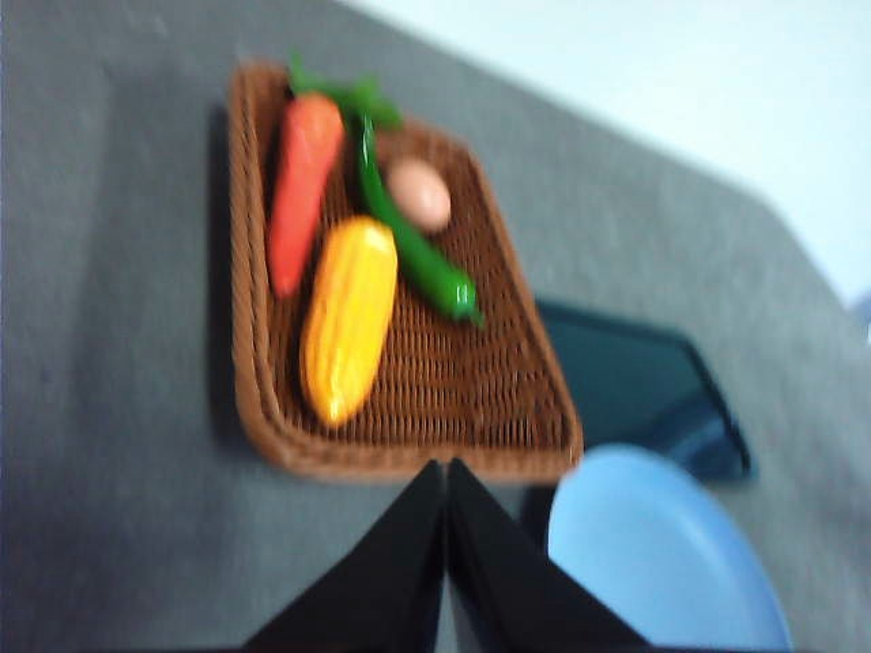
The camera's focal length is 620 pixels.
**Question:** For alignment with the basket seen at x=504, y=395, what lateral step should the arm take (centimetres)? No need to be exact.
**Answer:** Right by 4 cm

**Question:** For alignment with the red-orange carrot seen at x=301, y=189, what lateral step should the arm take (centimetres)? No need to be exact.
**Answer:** Left by 9 cm

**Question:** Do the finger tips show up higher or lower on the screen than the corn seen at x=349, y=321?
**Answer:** Lower

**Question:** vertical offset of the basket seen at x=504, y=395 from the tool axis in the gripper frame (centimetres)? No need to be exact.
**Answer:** Down by 11 cm

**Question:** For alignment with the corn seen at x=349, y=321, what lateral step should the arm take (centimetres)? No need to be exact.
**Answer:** Left by 5 cm

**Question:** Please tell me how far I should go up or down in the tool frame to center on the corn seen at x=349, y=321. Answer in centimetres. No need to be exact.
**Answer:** Down by 4 cm

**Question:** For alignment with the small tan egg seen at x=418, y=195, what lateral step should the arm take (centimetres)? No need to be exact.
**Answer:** Left by 2 cm

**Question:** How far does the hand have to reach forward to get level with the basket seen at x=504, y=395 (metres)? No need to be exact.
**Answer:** Roughly 0.24 m

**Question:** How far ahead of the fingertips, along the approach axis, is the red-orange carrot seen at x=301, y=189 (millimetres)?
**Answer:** Roughly 274 mm

